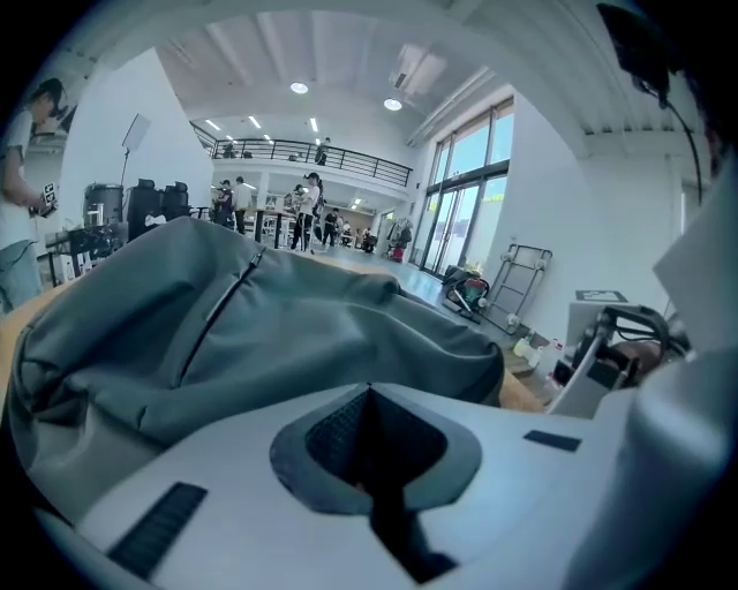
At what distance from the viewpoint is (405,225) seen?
543.1cm

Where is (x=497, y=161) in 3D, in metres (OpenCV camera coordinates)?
(2.541, -2.668, 2.405)

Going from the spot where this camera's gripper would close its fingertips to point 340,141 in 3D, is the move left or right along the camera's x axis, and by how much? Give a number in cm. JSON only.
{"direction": "left", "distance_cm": 93.2}

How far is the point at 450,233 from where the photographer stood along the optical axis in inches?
157.65

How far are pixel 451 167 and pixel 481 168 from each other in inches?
56.07

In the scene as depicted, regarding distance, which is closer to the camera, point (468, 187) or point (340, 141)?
point (468, 187)

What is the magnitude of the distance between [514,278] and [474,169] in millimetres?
2854

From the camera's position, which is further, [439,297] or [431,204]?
[431,204]

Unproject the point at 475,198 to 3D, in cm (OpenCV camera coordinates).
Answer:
(236.2, -217.4, 314.6)

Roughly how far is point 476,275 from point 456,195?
2633 mm

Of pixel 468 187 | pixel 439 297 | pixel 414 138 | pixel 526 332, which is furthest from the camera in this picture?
pixel 414 138

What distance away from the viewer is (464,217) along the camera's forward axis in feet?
11.623

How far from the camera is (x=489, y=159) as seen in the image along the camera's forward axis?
103.58 inches

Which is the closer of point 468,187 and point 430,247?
point 468,187

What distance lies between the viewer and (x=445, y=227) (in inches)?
163.07

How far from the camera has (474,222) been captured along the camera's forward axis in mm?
3222

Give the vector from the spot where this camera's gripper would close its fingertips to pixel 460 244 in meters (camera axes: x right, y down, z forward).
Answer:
(2.122, -1.271, 3.508)

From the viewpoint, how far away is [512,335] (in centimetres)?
180.9

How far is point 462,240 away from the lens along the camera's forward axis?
3562 millimetres

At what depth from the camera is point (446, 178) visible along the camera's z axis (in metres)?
4.090

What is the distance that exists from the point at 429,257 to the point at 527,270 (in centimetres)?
317.0

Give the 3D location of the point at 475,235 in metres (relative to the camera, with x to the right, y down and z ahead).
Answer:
(2.270, -1.312, 3.202)

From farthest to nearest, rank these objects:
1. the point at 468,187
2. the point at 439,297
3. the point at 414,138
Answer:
the point at 414,138, the point at 468,187, the point at 439,297

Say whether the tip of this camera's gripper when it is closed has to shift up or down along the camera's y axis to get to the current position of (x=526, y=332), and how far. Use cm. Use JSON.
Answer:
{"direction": "down", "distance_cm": 36.1}

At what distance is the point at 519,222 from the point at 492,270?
32.15 inches

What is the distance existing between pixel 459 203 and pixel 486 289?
2.721 m

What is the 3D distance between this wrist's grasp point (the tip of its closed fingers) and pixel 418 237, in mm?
5959
